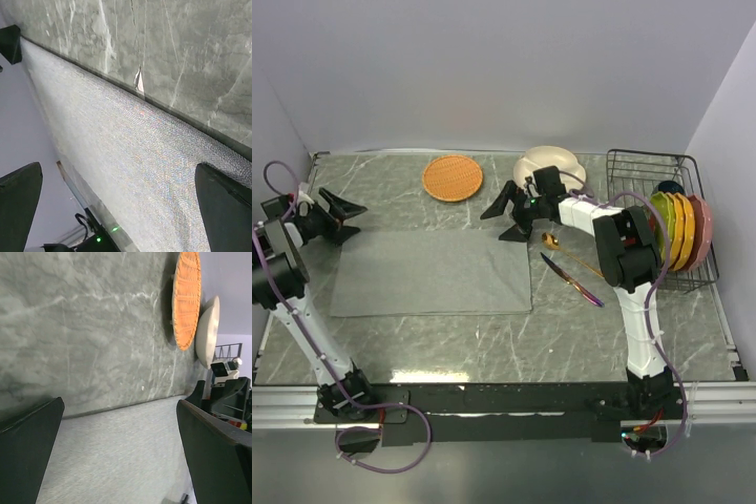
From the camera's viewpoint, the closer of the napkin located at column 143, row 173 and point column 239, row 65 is point column 239, row 65.
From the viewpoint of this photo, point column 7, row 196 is 4.3 inches away.
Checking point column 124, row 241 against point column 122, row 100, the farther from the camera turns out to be point column 124, row 241.
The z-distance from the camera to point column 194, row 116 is 5.4 inches.
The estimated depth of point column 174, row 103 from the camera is 5.8 inches.
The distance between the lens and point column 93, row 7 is 7.1 inches.
